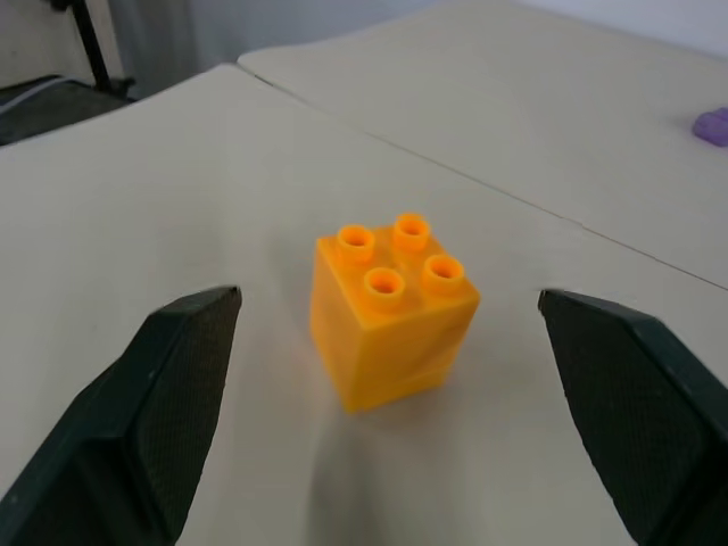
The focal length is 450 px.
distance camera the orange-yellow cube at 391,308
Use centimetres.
10.5 centimetres.
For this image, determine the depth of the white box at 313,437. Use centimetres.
No white box in this image.
